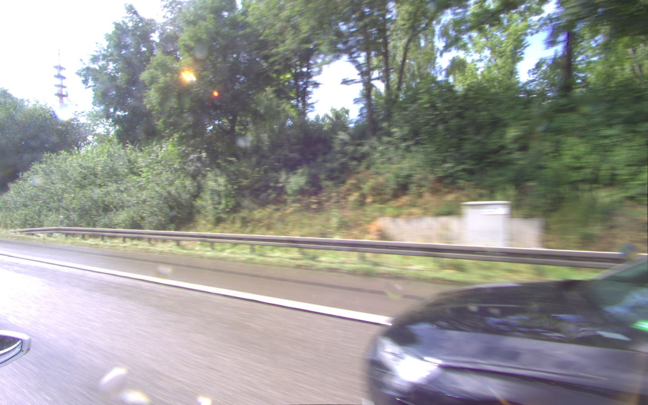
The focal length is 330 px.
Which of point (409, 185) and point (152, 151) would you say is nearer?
point (409, 185)

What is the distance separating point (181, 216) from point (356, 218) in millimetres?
10199

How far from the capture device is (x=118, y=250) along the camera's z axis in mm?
12775

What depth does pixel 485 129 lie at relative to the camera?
13599 mm

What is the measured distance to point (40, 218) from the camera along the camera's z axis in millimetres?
26085

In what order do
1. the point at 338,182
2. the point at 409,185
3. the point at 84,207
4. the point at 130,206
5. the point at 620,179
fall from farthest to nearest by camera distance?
the point at 84,207 > the point at 130,206 > the point at 338,182 > the point at 409,185 > the point at 620,179

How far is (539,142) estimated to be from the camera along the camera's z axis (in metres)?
10.8

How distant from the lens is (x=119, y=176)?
22371 mm

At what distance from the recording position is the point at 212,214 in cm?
1669

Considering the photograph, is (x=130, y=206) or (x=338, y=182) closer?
(x=338, y=182)

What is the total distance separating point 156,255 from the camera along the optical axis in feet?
38.8

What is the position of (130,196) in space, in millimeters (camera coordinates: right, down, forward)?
(-11404, -664, 19501)

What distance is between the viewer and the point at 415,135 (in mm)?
15286

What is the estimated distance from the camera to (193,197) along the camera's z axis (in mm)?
18400

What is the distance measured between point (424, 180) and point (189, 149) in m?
16.7

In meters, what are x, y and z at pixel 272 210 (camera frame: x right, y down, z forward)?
(-2.42, 0.10, 15.52)

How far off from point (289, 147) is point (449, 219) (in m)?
9.43

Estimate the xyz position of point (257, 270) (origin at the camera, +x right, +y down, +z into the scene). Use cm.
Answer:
(-181, 158, 889)

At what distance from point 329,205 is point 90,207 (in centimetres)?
1709

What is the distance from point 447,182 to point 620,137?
509 cm

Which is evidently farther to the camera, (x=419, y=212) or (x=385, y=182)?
(x=385, y=182)

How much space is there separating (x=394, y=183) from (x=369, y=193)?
1141 millimetres

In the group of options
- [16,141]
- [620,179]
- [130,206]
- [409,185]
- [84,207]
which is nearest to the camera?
[620,179]
